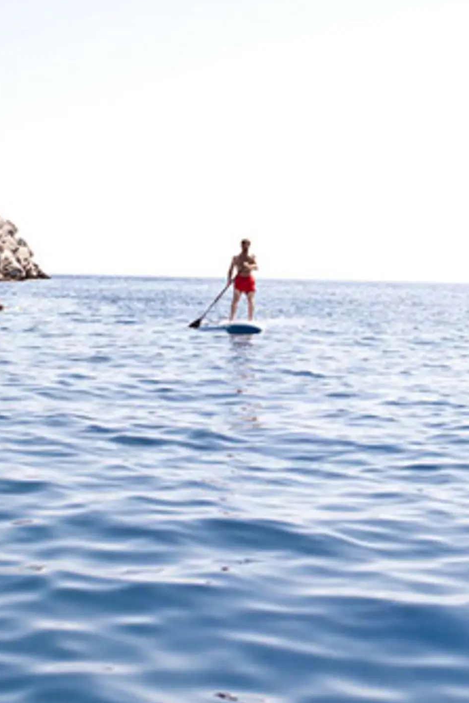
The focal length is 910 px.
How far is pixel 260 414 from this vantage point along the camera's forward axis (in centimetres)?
1284

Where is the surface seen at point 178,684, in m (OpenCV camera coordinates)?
(-0.26, 1.56, 4.37)

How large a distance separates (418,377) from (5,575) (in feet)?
46.1

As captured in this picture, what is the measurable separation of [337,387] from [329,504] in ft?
28.3

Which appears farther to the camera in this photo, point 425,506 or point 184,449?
point 184,449

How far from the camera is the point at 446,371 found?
20.4 meters

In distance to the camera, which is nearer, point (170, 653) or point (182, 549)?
point (170, 653)

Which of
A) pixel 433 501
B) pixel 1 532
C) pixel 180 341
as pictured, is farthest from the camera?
pixel 180 341

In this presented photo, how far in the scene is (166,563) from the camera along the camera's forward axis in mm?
6250

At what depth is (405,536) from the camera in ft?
23.0

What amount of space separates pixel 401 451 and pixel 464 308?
63.1 m

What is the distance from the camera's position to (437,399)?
50.3 feet

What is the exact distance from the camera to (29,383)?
1591 centimetres

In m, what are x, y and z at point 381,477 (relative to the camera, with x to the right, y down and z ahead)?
(1.45, 1.24, 9.08)

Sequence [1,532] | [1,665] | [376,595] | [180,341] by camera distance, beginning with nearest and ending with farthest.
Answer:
[1,665], [376,595], [1,532], [180,341]

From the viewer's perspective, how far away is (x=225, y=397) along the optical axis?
14498mm

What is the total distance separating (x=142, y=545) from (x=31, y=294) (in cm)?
6069

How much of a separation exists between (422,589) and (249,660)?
158cm

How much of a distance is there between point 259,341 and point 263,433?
52.0 feet

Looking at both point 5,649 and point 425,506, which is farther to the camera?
point 425,506

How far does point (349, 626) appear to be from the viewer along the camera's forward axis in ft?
16.9

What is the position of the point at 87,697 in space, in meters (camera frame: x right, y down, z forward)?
(-0.66, 1.56, 4.21)

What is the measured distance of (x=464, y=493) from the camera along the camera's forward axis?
850cm
